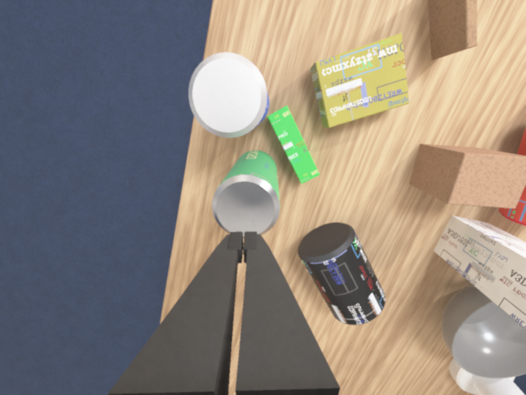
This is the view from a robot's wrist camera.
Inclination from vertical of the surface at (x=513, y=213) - 6°
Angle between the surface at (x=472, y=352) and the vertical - 29°
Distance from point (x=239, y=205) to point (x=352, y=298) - 19.0cm
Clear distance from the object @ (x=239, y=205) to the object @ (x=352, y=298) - 8.1cm
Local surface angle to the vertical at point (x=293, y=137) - 90°
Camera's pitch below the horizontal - 71°
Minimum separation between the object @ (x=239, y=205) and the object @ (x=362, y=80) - 7.0cm
